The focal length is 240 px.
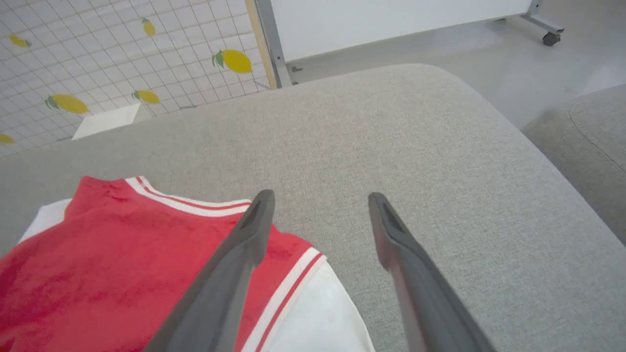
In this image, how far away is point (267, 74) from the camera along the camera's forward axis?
83.4 centimetres

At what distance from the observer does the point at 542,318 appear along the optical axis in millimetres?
181

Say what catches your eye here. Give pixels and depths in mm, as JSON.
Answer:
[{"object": "garment", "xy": [98, 254], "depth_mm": 219}, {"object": "white board", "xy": [391, 20], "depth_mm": 940}]

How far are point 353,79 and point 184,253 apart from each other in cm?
33.6

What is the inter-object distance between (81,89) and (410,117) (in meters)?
0.995

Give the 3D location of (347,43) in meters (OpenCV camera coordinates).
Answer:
(0.139, -0.536, 0.979)

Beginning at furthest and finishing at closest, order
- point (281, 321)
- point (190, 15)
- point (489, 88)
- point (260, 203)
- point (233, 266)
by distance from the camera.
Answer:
point (489, 88) → point (190, 15) → point (281, 321) → point (260, 203) → point (233, 266)

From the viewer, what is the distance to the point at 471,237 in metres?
0.221

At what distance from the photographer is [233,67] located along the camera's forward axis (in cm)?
79.3

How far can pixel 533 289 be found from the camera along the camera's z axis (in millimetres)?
193

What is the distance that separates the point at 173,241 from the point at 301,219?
0.399 ft

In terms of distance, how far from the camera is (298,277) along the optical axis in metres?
0.193

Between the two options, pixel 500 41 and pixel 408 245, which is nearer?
pixel 408 245

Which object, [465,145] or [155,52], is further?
[155,52]

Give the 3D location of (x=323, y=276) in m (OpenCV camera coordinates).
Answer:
(0.007, 0.083, 0.194)

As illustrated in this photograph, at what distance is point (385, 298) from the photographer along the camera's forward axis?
0.631 feet

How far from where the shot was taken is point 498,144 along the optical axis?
0.290 m

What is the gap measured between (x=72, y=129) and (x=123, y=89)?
11.41 inches
